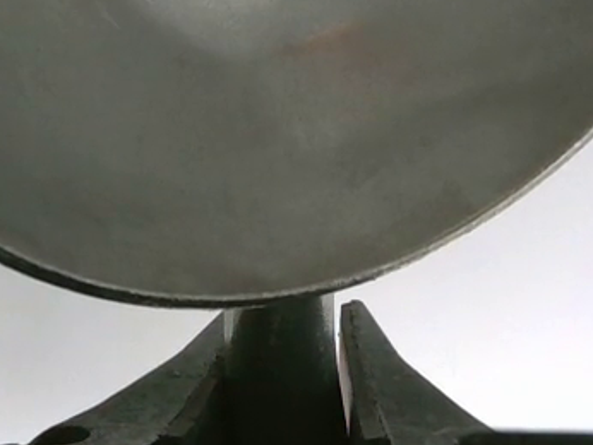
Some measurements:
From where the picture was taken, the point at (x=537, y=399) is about 40.0 centimetres away.
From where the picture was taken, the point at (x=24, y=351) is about 44.1 centimetres away.
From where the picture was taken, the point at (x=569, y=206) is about 39.9 centimetres away.
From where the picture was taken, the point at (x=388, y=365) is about 9.9 centimetres away.
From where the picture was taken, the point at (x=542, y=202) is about 40.1 centimetres away.
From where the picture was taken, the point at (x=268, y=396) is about 9.0 centimetres away.
